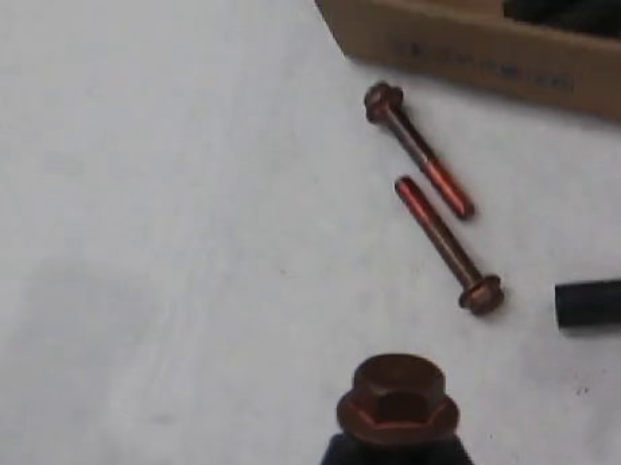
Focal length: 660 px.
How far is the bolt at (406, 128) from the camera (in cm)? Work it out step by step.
Actual span ≈ 6.7 cm
Endpoints: (371, 89), (465, 193)
Span in the image = √((465 - 371)² + (193 - 89)²) = 140 px
Depth = focal length × actual span / span in the image = 660 × 6.7 / 140 = 31.6 cm
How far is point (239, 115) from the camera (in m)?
0.34
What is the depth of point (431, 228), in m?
0.29
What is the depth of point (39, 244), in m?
0.34
